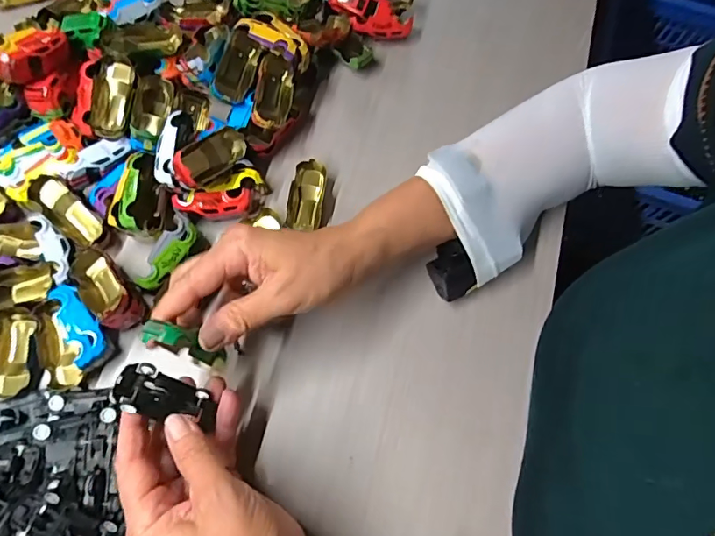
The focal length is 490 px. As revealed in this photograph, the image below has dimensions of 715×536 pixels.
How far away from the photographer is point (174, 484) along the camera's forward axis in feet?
0.965

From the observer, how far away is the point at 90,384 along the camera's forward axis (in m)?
0.360

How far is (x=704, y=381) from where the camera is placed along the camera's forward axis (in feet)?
0.701

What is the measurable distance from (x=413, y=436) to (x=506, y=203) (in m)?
0.187

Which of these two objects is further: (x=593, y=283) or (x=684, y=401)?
(x=593, y=283)

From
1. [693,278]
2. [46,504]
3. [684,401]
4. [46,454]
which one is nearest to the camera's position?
[684,401]

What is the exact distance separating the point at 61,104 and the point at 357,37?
0.267 m

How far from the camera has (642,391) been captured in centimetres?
23.0

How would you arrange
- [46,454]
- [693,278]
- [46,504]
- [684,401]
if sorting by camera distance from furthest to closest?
[46,454] → [46,504] → [693,278] → [684,401]

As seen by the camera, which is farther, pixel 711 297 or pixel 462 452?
pixel 462 452

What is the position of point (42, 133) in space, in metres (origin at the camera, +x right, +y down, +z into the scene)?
(-0.261, -0.111, 0.404)

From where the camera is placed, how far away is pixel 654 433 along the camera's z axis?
0.219 m

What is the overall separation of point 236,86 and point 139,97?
83 millimetres

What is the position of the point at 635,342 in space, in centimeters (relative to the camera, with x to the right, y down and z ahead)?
(13.9, 3.8, 24.3)

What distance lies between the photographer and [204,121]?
42.3 cm

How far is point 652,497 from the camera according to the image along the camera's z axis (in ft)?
0.682

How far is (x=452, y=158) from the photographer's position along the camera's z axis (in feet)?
1.163

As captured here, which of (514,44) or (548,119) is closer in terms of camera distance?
(548,119)

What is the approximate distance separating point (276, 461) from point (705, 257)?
11.32 inches

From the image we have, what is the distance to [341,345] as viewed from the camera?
0.376m

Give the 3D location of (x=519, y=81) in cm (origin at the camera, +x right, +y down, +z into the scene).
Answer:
(31.5, -36.4, 95.4)

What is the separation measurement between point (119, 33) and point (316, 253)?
11.40 inches

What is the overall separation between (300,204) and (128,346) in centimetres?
18.0
